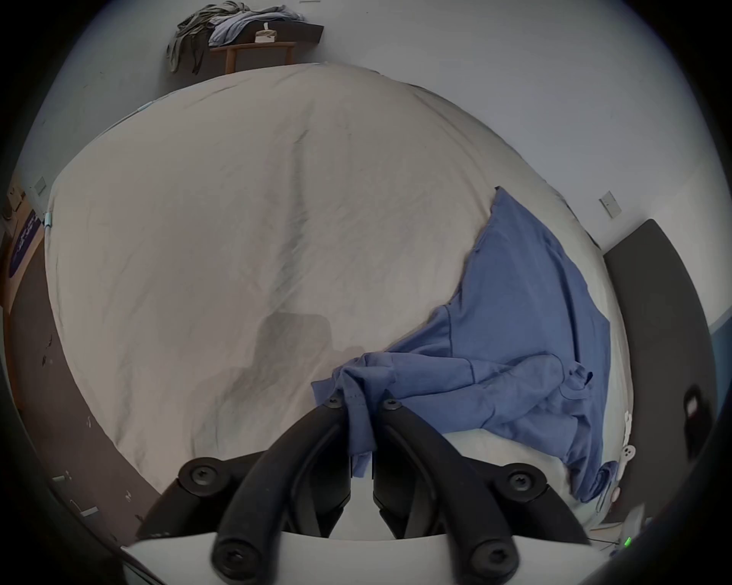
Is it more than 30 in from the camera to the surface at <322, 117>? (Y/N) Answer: N
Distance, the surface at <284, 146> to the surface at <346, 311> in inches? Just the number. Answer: 9.3
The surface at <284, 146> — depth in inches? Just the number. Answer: 9.0
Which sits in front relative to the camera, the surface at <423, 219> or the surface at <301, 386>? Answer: surface at <301, 386>
